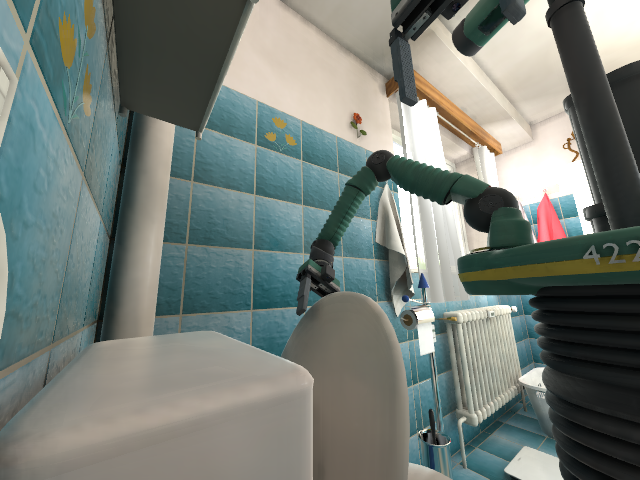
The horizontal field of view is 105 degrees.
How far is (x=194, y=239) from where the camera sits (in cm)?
73.2

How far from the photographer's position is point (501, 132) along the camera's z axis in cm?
215.7

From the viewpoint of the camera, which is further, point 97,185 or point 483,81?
point 483,81

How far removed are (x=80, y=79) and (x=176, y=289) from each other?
548 mm

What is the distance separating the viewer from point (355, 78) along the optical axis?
137.8cm

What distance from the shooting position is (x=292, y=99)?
1070 mm

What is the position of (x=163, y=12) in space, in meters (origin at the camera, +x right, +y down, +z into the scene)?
(-0.200, -0.291, 0.316)

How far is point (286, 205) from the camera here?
946 mm

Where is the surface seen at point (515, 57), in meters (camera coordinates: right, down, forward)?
(1.286, -1.201, 1.625)

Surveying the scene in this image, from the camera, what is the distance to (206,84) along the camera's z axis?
425 millimetres

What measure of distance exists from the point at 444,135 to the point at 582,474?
81.03 inches

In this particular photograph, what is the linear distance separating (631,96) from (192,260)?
1108 mm

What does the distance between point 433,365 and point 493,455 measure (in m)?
0.79

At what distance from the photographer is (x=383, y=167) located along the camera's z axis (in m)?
0.71

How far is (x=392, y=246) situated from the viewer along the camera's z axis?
116.0 centimetres

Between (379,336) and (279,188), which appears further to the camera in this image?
(279,188)

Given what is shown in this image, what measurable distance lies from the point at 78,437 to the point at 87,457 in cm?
1.1

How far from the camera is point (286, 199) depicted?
95.1 centimetres

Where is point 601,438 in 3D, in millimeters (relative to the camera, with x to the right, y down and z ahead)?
(385, 272, 338)

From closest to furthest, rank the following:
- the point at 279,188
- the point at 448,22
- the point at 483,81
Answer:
the point at 279,188 → the point at 448,22 → the point at 483,81

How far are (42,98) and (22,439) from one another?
210mm

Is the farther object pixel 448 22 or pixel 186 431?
pixel 448 22

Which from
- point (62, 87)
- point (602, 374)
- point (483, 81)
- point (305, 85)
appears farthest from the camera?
point (483, 81)
